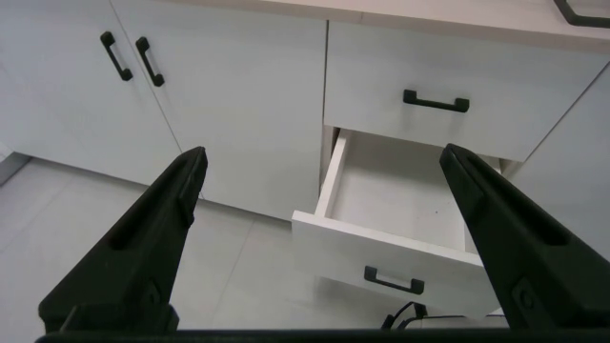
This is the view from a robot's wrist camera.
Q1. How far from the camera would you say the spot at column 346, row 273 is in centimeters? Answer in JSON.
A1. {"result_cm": 57.9}

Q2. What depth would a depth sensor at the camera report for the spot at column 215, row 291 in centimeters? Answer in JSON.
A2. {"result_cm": 93.8}

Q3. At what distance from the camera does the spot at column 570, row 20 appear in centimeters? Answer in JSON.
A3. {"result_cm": 39.9}

